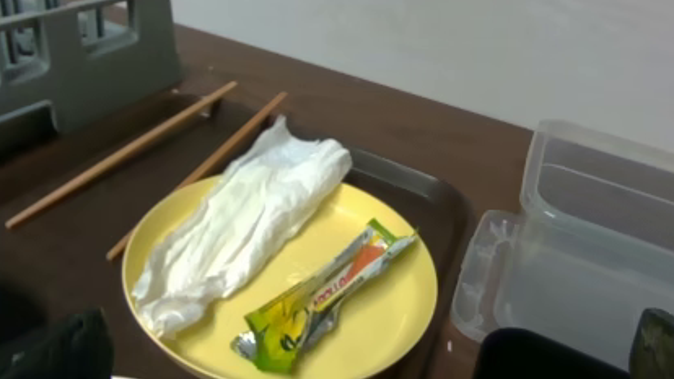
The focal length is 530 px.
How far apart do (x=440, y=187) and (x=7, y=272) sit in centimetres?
30.6

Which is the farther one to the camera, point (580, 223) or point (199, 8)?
point (199, 8)

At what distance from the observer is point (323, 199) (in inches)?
15.47

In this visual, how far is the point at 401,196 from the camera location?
433 millimetres

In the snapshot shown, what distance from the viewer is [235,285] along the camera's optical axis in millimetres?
318

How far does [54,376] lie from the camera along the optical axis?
82 mm

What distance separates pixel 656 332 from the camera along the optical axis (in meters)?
0.08

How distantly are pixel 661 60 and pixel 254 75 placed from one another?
1.391 ft

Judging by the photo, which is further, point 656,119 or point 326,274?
point 656,119

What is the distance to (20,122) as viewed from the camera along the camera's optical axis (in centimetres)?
39.5

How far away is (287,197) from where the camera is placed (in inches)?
14.16

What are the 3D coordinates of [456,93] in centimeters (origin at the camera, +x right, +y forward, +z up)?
(13.8, 59.5, 11.0)

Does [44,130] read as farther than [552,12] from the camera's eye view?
No

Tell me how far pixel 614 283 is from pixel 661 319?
21.3cm

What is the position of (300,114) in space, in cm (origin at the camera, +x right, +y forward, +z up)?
(-3.6, 52.9, 7.5)

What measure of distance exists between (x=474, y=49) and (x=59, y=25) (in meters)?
0.40

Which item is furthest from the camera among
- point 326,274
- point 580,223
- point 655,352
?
point 326,274

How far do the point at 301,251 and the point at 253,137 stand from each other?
0.483ft

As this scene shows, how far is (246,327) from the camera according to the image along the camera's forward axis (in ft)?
0.98

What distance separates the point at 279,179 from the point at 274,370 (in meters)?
0.14

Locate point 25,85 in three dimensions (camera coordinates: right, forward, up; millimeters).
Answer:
(-223, 385, 75)

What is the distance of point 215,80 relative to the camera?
1.857ft

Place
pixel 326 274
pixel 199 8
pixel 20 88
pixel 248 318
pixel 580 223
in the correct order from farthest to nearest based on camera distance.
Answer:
pixel 199 8 > pixel 20 88 > pixel 326 274 > pixel 248 318 > pixel 580 223
